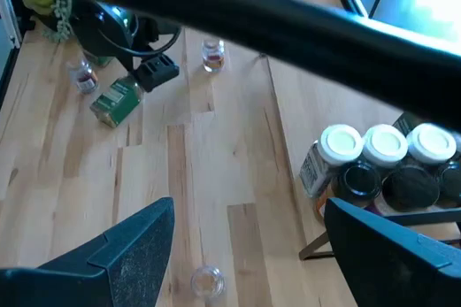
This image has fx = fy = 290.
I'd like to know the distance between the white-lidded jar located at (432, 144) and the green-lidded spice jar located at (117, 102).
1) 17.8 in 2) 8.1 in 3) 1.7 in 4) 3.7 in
1
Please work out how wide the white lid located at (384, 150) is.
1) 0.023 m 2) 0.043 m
2
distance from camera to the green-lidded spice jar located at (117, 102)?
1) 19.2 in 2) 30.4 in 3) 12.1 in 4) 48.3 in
1
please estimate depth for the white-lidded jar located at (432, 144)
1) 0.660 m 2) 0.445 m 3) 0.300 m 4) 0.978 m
3
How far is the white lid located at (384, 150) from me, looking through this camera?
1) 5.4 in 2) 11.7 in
2
